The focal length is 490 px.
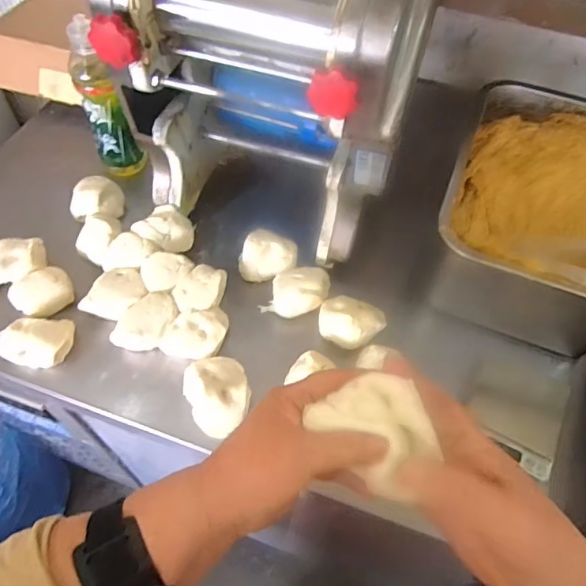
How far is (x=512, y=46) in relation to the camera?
34.62 inches

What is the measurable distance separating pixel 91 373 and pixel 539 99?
2.369 feet

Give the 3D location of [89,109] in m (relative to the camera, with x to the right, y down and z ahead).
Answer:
(-0.288, -0.260, 0.693)

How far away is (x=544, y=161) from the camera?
2.087 feet

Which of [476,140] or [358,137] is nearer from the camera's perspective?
[358,137]

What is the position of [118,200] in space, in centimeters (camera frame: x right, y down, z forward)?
(-25.8, -13.7, 72.4)

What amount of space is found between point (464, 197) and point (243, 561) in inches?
41.59

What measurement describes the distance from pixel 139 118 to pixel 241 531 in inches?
18.40

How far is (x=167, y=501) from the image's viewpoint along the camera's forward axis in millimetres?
277

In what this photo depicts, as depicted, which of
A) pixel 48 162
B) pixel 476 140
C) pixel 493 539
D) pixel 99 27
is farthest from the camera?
pixel 48 162

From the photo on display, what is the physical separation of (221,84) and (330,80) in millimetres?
293

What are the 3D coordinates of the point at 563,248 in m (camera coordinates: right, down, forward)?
(0.268, -0.044, 0.485)

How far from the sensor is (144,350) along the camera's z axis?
0.60 meters

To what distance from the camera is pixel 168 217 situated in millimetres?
667

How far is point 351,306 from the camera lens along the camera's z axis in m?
0.61

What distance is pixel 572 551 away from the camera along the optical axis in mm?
241

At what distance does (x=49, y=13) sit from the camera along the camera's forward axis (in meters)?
0.92

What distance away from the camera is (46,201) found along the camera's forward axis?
798mm

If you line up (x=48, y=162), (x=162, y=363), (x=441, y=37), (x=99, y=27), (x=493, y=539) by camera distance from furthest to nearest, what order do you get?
(x=441, y=37) > (x=48, y=162) > (x=162, y=363) > (x=99, y=27) > (x=493, y=539)

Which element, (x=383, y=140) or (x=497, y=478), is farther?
(x=383, y=140)

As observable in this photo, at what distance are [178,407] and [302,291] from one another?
0.21 meters

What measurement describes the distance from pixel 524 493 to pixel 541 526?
16 millimetres

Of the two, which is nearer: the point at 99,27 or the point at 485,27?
the point at 99,27
